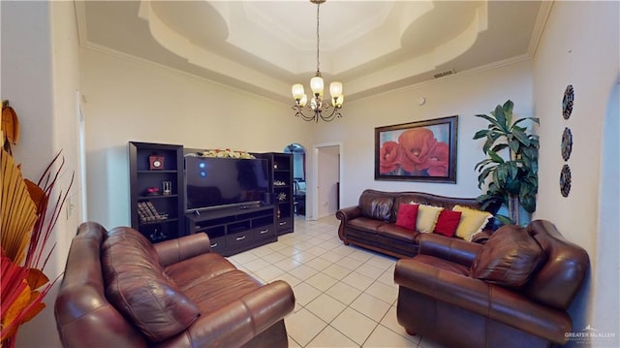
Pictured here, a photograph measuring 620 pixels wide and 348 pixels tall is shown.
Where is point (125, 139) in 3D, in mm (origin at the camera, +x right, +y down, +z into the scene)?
(-2500, -472, 2984)

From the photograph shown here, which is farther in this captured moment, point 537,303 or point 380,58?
point 380,58

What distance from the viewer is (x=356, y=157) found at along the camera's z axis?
16.1ft

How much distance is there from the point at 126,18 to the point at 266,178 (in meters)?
2.81

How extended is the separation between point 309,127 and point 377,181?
7.18 ft

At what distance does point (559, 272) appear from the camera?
1.20 m

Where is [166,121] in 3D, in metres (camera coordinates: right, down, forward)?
(-2.17, -0.79, 3.33)

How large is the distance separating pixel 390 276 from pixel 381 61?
10.9 ft

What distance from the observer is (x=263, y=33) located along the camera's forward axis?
11.4ft

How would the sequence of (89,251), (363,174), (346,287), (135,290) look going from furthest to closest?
(363,174), (346,287), (89,251), (135,290)

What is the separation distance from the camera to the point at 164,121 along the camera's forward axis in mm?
3309

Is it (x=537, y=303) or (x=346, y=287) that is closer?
(x=537, y=303)

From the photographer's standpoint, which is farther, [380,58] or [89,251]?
[380,58]

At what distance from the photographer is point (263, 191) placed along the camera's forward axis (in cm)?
418

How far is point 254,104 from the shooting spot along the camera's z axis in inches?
174

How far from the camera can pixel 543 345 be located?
123 cm

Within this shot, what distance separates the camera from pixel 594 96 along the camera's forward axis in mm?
1237

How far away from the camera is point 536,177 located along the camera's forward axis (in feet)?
8.29

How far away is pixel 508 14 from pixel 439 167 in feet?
6.94

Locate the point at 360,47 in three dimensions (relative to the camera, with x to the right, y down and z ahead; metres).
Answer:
(0.87, -2.16, 3.76)

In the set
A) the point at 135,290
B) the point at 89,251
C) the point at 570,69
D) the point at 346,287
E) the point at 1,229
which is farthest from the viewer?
the point at 346,287

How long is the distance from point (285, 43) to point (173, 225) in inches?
135

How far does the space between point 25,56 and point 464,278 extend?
2658 millimetres
